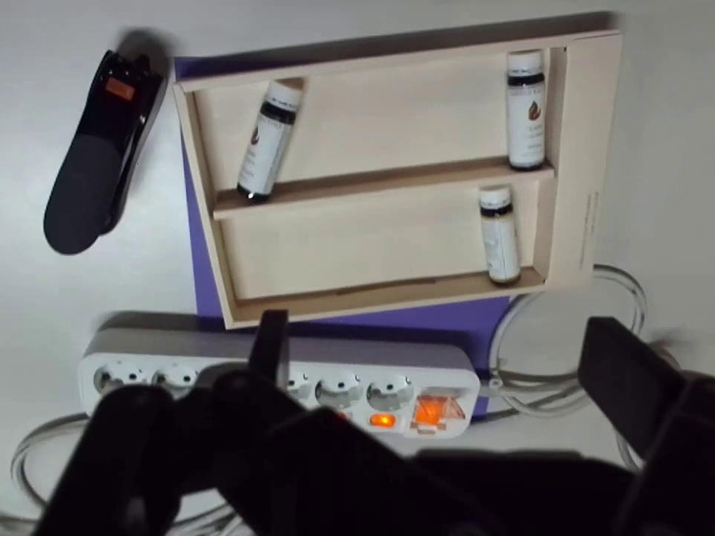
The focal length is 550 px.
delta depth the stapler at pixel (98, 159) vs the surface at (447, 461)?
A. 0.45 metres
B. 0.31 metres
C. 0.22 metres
C
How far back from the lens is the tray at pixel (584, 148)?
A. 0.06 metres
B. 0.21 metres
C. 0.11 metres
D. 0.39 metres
D
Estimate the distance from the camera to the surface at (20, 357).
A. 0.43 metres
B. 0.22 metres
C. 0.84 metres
A
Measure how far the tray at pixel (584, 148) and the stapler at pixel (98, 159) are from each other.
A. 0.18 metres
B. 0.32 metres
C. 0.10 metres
B
